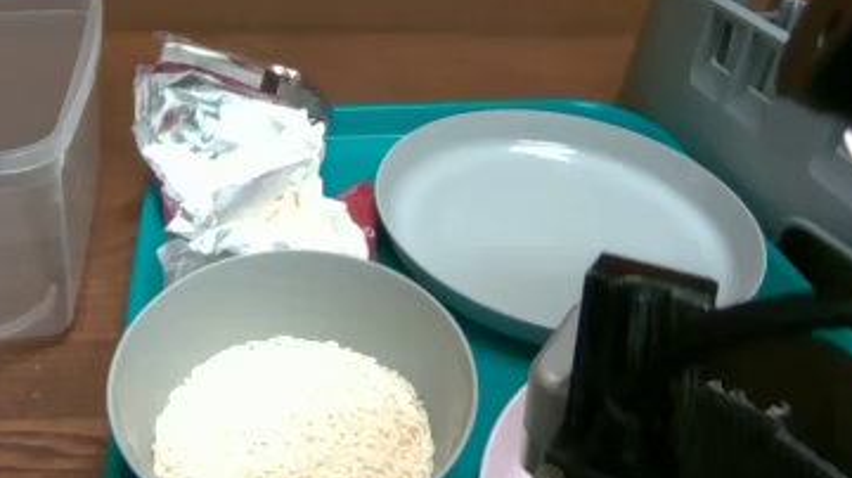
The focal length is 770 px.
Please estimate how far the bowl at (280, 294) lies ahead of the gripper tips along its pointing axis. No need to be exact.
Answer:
173 millimetres
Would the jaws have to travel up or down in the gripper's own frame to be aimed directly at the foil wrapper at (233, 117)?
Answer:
down
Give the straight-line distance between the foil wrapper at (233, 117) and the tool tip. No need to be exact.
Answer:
299 millimetres
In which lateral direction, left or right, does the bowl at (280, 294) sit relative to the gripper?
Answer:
left
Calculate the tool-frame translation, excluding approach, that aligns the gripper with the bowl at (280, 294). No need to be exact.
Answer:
17 millimetres to the left / 117 millimetres down
